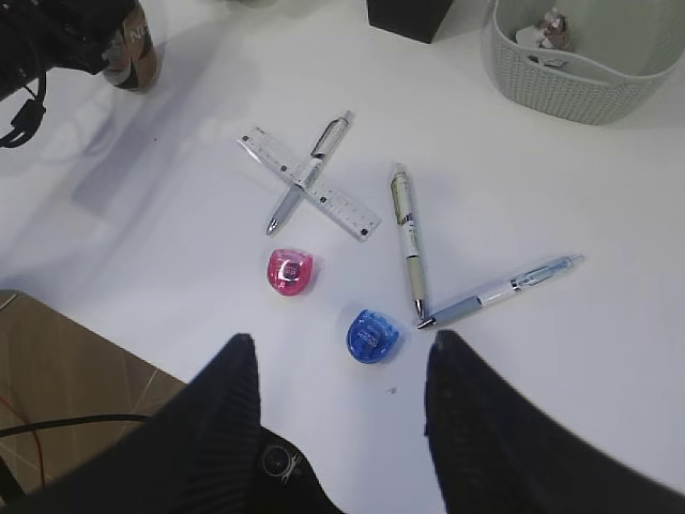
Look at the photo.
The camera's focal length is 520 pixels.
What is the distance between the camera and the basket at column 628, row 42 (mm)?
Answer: Around 509 millimeters.
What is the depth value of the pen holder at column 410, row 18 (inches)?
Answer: Around 20.8 inches.
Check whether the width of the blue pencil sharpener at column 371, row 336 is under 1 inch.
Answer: No.
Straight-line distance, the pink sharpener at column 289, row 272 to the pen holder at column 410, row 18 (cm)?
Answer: Around 28.2 centimeters.
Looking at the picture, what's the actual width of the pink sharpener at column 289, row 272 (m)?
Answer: Around 0.039 meters.
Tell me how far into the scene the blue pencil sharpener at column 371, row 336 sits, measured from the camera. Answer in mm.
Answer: Around 429 millimeters.
